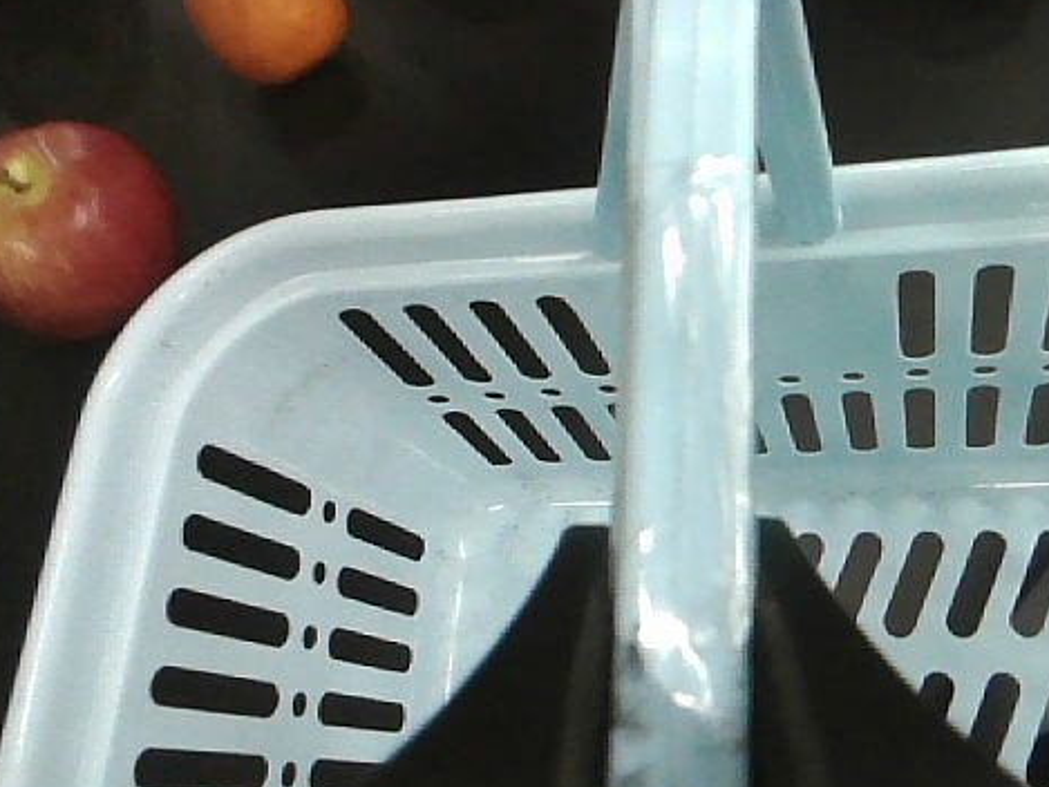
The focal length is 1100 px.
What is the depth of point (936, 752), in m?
0.075
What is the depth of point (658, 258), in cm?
11.4
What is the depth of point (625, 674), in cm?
9.8
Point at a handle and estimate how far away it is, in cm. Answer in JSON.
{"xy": [712, 81], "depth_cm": 12.4}
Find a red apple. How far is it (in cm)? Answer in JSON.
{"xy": [81, 215], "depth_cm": 47.0}
